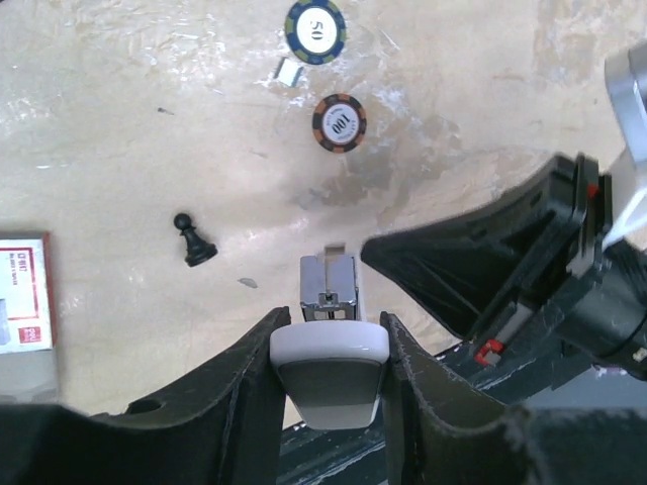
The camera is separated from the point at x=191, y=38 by 25 cm.
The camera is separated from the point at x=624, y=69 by 14 cm.
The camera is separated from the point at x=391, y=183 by 33 cm.
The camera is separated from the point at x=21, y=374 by 28 cm.
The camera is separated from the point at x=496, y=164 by 36 cm.
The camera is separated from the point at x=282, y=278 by 32 cm.
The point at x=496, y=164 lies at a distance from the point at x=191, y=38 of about 25 cm.
